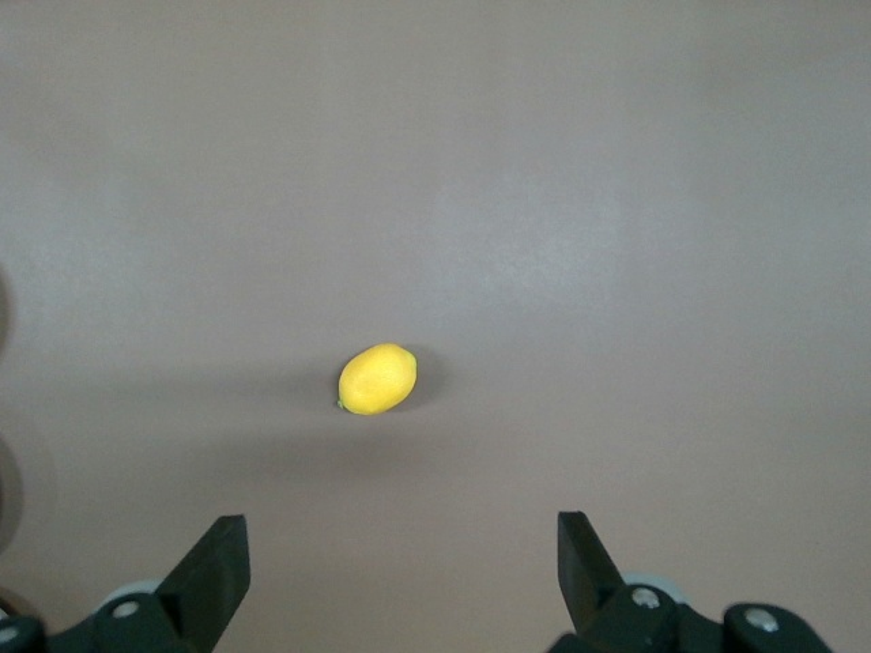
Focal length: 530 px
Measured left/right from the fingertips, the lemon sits 4.5 centimetres to the left.
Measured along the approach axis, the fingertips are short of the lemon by 35.9 centimetres.
